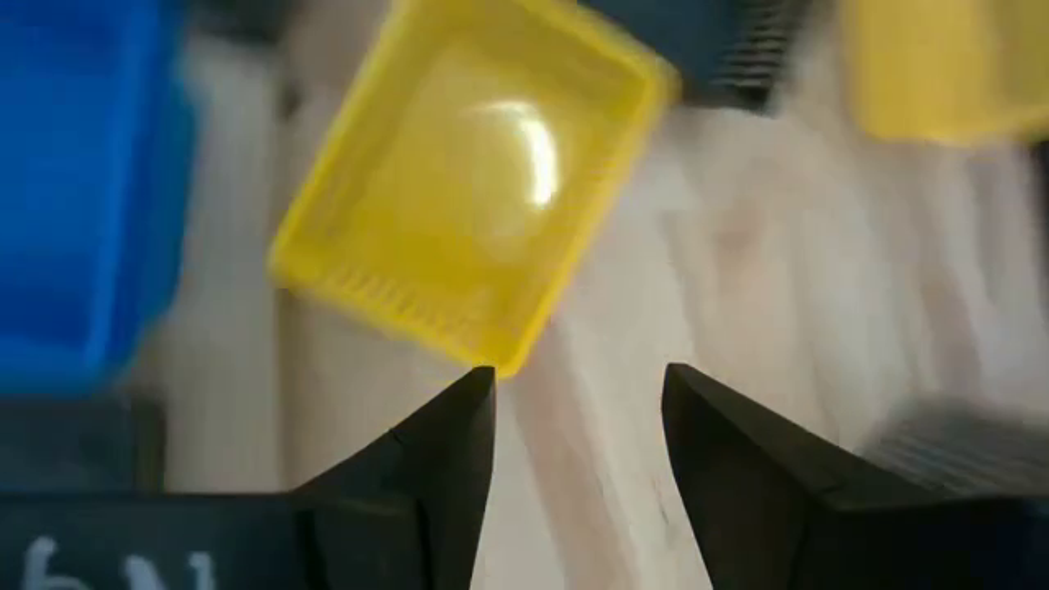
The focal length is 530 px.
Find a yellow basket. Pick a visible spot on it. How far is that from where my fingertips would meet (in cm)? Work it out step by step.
Where the fingertips would meet: pixel (578, 388), depth ≈ 10.9 cm
Yellow basket: pixel (508, 100), depth ≈ 27.6 cm
Forward = object depth - fingertip depth = 27.6 - 10.9 = 16.7 cm
Right of the fingertips ≈ -2.0 cm
Down from the fingertips ≈ -12.1 cm
Distance = √(forward² + right² + down²) = √(16.7² + (-2.0)² + (-12.1)²) = 20.7 cm
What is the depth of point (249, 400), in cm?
22.7
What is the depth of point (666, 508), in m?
0.31
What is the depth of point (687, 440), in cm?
9.2
